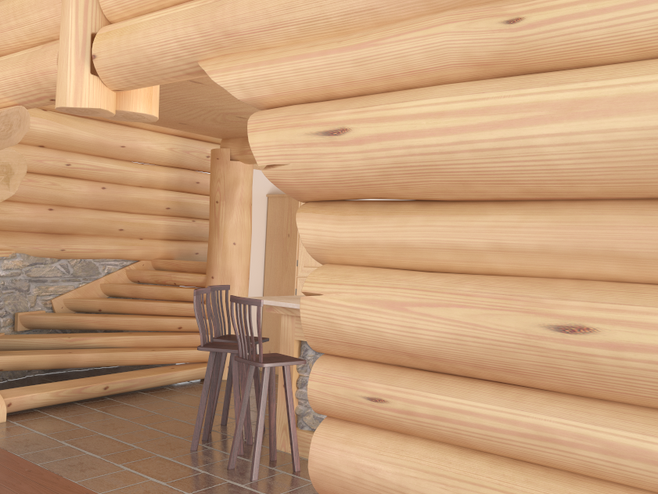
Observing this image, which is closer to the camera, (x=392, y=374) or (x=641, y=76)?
(x=641, y=76)

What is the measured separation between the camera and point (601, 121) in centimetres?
251

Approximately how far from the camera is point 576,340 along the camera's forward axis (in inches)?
101

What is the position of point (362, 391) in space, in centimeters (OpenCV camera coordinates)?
(16, 67, 321)

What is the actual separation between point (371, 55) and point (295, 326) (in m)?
2.93

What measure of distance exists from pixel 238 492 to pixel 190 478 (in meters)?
0.43

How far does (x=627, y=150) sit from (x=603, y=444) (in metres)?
1.06

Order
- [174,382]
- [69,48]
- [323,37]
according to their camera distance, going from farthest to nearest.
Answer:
1. [174,382]
2. [69,48]
3. [323,37]

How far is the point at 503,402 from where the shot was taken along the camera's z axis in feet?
9.18

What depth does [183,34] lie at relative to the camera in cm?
412

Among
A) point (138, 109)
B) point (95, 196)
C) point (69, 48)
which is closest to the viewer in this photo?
point (69, 48)

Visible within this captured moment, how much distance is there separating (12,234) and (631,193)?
7.26 meters

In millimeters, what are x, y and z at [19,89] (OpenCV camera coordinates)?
(-2440, -1238, 5450)

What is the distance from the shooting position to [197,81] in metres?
5.77

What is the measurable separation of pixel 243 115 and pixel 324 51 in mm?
3827

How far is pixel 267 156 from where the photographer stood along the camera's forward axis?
357cm

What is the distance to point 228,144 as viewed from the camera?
28.6ft

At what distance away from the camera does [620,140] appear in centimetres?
248

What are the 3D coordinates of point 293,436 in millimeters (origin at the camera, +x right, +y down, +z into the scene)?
(-273, 1438, 5237)

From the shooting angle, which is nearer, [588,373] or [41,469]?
[588,373]

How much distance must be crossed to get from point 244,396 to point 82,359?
9.83 feet

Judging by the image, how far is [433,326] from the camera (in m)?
2.95

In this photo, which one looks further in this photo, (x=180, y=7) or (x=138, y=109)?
(x=138, y=109)
